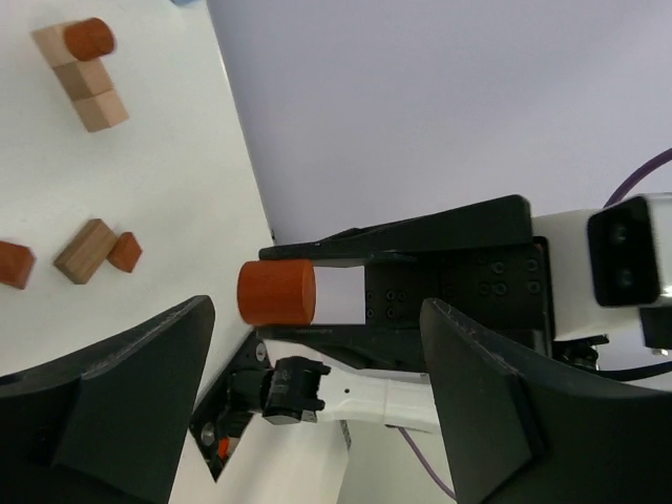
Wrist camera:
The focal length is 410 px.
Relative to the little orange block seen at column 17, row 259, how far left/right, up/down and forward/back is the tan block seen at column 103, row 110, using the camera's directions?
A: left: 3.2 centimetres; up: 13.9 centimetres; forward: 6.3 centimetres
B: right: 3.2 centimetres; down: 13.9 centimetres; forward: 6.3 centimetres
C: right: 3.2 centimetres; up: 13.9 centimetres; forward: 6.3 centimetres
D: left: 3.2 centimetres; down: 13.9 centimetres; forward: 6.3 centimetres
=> C: right: 3.2 centimetres; up: 13.9 centimetres; forward: 6.3 centimetres
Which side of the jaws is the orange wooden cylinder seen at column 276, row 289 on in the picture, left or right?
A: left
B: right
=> A: left
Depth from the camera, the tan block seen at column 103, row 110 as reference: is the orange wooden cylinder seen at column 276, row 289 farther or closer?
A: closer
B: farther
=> A: closer
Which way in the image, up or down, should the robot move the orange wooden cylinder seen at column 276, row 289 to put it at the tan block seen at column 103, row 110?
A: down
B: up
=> B: up
